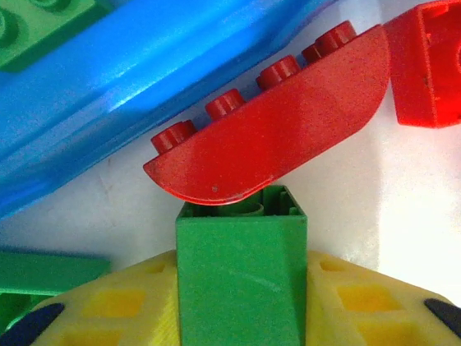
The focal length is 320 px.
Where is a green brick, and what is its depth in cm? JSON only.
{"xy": [242, 251], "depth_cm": 7.5}
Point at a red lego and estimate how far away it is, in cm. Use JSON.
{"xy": [309, 108], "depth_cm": 7.4}
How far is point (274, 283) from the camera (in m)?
0.076
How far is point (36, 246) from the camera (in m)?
0.108
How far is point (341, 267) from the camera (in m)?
0.079
